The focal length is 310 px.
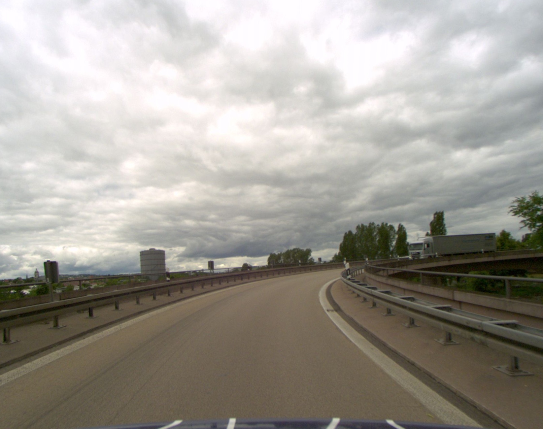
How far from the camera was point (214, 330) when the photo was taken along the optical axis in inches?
278

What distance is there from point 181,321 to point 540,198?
8895 mm

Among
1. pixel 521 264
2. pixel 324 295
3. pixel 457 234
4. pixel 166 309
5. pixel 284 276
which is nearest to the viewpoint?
pixel 166 309

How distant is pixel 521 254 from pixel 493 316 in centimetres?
5723

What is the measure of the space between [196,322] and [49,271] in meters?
3.76

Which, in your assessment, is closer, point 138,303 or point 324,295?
point 138,303

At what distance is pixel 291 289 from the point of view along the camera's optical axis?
16.6 m

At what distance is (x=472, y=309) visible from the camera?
6.09m

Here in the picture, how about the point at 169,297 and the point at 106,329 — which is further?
the point at 169,297

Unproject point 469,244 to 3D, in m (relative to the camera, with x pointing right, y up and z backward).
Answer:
(30.88, -5.21, -53.18)

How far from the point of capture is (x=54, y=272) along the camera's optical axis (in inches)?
238

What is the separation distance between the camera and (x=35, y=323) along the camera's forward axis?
5.14m

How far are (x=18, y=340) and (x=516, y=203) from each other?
11.4 metres

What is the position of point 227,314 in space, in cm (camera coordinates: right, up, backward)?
(-144, -314, -923)

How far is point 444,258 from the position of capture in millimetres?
43733

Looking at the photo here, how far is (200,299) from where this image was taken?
13.0 metres

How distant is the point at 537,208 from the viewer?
759 centimetres

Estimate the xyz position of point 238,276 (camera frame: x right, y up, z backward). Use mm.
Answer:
(-2477, -4444, -21341)

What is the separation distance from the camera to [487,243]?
5467 centimetres

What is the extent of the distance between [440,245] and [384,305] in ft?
162

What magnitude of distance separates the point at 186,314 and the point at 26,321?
4696 mm

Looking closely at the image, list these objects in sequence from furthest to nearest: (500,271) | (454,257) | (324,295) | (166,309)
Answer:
(500,271) → (454,257) → (324,295) → (166,309)
